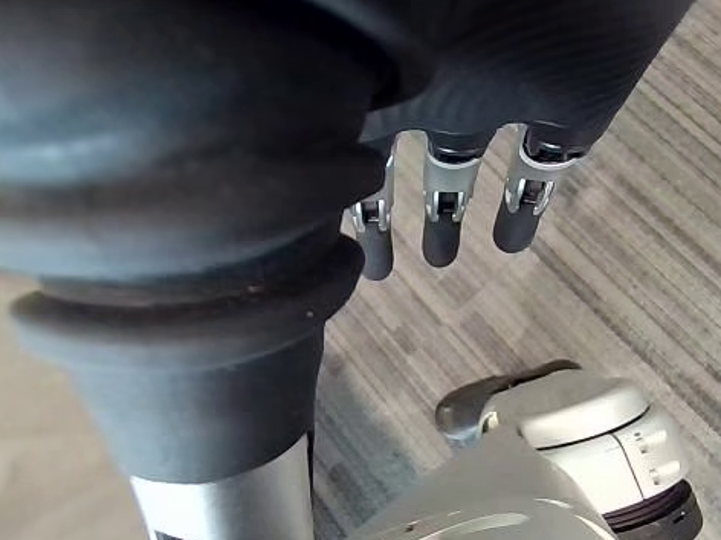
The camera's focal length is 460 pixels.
Which has more distance from the camera: pixel (413,391) or pixel (636,61)? Format: JSON
Answer:
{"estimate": "pixel (413,391)"}
What distance is pixel (662,225) from the camera at (centimeters)? Format: JSON
Answer:
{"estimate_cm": 52.0}
Depth estimate for pixel (162,536), please. I need it in centimeters. Format: JSON
Answer:
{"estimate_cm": 7.5}
Estimate the real-world distance between pixel (662,225) and pixel (459,154). I need it in centimeters. Format: JSON
Answer:
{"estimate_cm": 49.3}
Given pixel (459,154) and pixel (521,32), return the one closer to the camera. Format: JSON
Answer:
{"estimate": "pixel (521,32)"}
what depth is pixel (642,330) at
I need it in centimeters. Format: JSON
Answer:
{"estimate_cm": 50.9}
What is the distance between pixel (413,391) and pixel (642,330), measured point to point (centimeters)? Format: JSON
Answer:
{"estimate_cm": 28.4}
